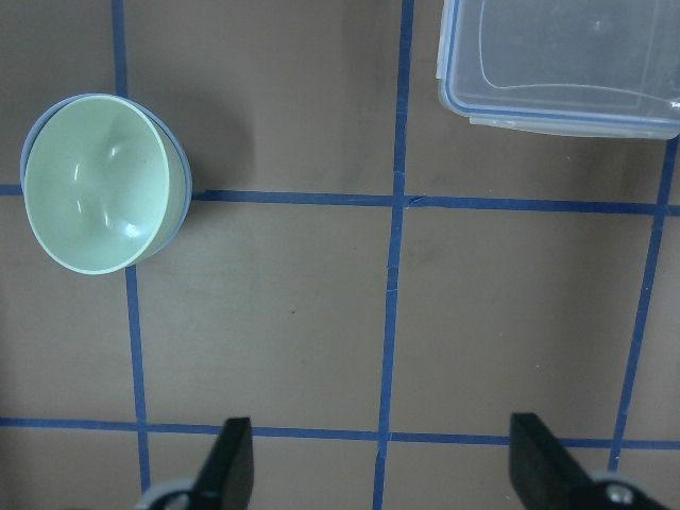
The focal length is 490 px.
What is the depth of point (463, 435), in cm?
49.3
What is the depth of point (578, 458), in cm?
49.7
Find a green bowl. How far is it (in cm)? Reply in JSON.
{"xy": [101, 181], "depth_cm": 43.2}
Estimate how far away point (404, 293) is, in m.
0.46
